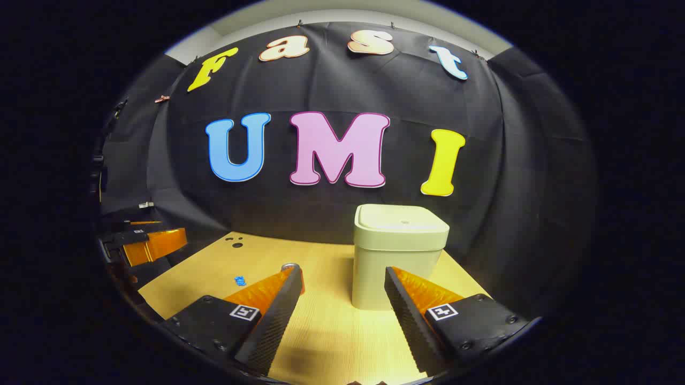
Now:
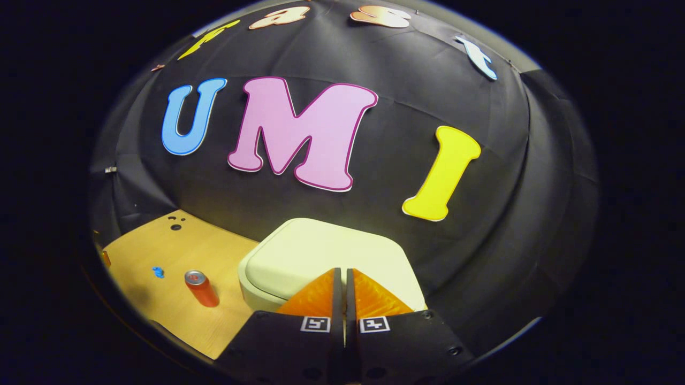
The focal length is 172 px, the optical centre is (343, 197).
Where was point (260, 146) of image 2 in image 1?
[316, 165]
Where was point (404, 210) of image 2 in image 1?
[423, 192]
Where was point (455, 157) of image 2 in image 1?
[448, 148]
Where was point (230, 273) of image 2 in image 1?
[307, 266]
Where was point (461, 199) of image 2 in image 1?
[460, 176]
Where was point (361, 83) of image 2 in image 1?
[376, 110]
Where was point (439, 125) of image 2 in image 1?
[432, 129]
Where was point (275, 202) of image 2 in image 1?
[333, 203]
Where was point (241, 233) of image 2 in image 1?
[298, 239]
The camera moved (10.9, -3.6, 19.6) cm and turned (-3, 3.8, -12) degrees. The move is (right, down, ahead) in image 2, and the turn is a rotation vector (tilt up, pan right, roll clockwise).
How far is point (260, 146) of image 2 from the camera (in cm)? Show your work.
Match in image 1: (316, 165)
Lens distortion: too large to triangulate
Depth by eye ≈ 39.4 cm
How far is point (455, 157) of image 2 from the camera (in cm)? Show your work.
Match in image 1: (448, 148)
Lens distortion: too large to triangulate
Depth by eye ≈ 38.0 cm
